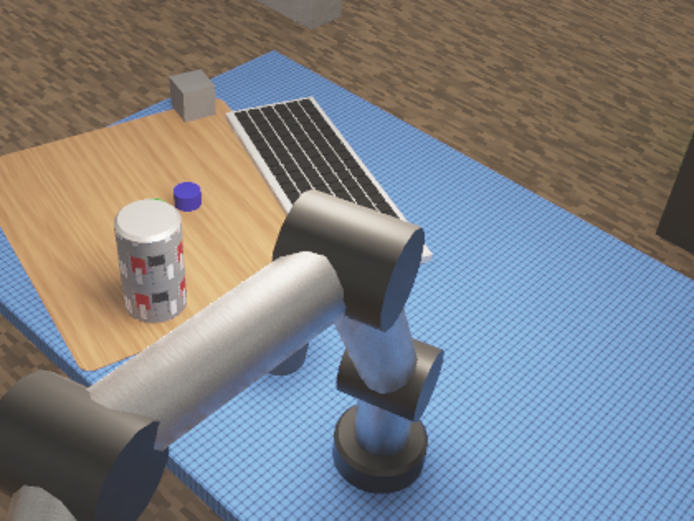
lens-to-cylinder at pixel x=187, y=195 distance (cm): 110.5
camera range to the can at pixel x=151, y=260 (cm): 90.9
estimated depth of the cube at pixel x=192, y=95 (cm): 123.3
lens-to-point x=133, y=224 distance (cm): 90.5
